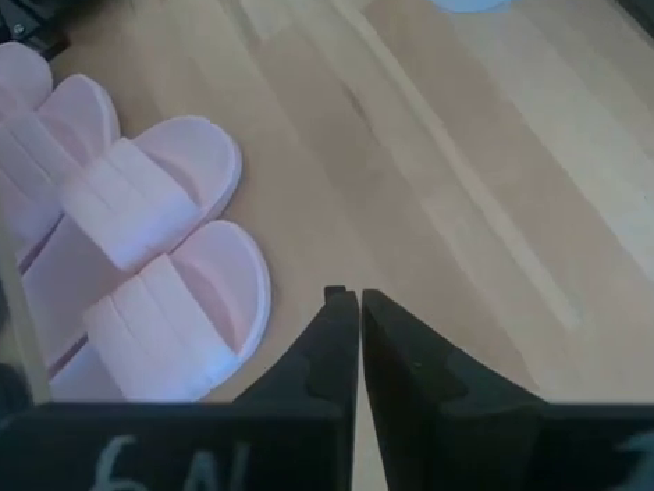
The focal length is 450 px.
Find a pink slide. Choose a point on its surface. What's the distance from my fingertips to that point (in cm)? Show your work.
Where the fingertips would meet: at (363, 315), depth ≈ 10.9 cm
Pink slide: at (177, 324), depth ≈ 30.8 cm
Ahead = object depth - fingertip depth = 30.8 - 10.9 = 19.9 cm
Right of the fingertips ≈ -10.8 cm
Down from the fingertips ≈ 4.1 cm
Straight-line distance = √(ahead² + right² + down²) = √(19.9² + (-10.8)² + 4.1²) = 23.0 cm
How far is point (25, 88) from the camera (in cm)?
39.5
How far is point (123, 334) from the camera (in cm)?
30.6
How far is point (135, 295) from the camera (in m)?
0.314
